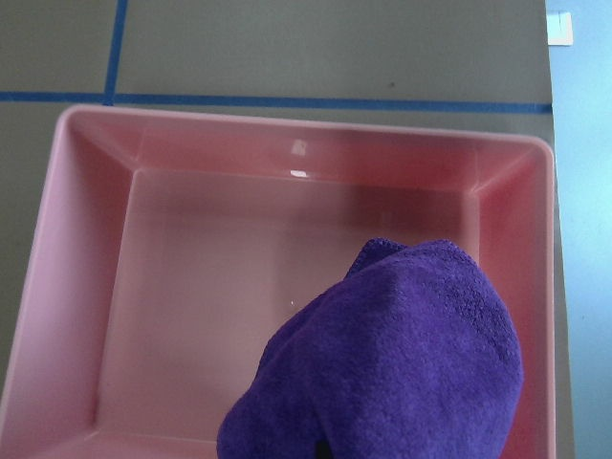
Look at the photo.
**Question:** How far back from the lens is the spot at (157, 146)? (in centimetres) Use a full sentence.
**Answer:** In this image, the depth of the spot at (157, 146) is roughly 34.8 centimetres.

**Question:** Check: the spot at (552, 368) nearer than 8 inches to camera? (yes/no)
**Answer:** no

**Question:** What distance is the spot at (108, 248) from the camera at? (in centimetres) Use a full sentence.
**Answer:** Seen from the camera, the spot at (108, 248) lies at a depth of 36.2 centimetres.

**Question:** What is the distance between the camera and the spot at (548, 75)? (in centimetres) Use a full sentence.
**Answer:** Measured from the camera, the spot at (548, 75) is 39.9 centimetres away.

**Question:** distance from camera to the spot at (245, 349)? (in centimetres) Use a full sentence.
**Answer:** The spot at (245, 349) appears at a camera distance of 36.4 centimetres.

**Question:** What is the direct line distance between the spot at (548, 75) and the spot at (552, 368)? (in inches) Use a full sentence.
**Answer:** As the crow flies, the spot at (548, 75) to the spot at (552, 368) is 10.7 inches.

